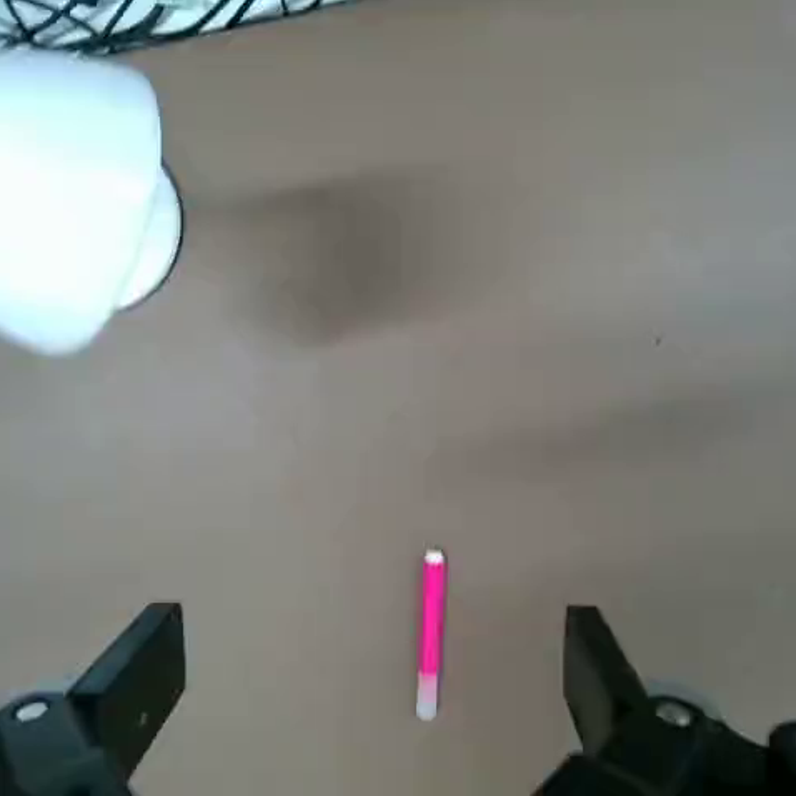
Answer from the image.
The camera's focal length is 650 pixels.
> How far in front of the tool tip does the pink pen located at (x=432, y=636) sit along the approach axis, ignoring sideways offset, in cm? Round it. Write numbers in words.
thirty-two centimetres
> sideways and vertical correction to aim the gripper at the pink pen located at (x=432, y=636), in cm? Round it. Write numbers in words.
two centimetres right, seventeen centimetres down
